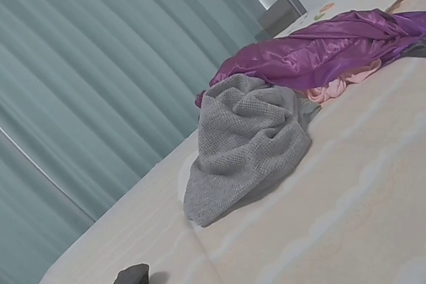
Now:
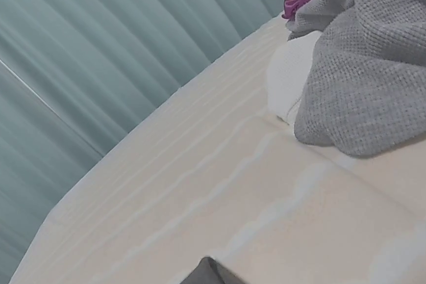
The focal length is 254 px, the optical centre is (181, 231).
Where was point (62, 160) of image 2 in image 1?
[61, 223]
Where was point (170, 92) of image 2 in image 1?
[152, 164]
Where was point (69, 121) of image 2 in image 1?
[67, 190]
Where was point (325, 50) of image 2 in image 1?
[192, 169]
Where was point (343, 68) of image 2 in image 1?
[197, 180]
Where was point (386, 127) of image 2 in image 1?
[207, 211]
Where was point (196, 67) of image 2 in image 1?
[173, 142]
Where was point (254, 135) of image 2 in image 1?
[172, 214]
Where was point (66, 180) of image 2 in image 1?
[64, 241]
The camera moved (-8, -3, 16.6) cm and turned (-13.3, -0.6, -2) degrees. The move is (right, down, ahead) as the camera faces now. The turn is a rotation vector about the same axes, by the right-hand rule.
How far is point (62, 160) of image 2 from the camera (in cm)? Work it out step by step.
Same point in image 1: (61, 223)
Lens distortion: too large to triangulate
Depth ≈ 138.5 cm
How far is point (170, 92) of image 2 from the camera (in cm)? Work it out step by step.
Same point in image 1: (152, 164)
Lens distortion: too large to triangulate
Depth ≈ 120.7 cm
